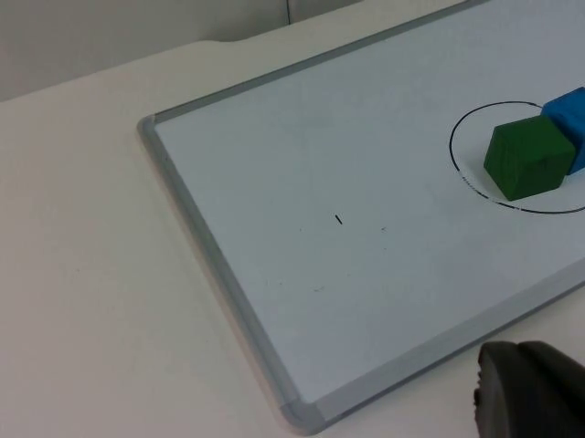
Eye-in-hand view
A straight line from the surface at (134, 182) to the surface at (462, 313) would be 33.5cm long.
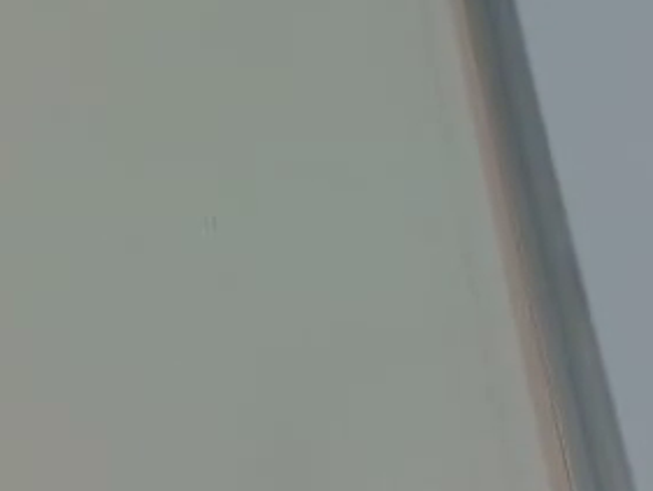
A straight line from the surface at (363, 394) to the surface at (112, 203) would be 11.8cm long.
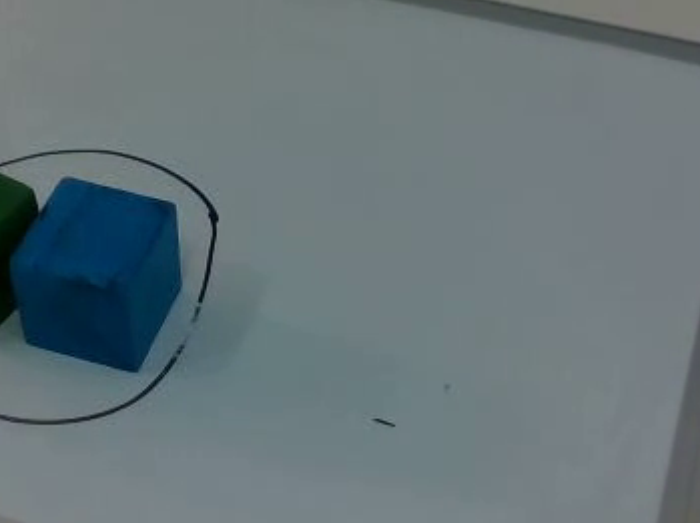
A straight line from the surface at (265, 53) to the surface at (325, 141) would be 7.5cm long.
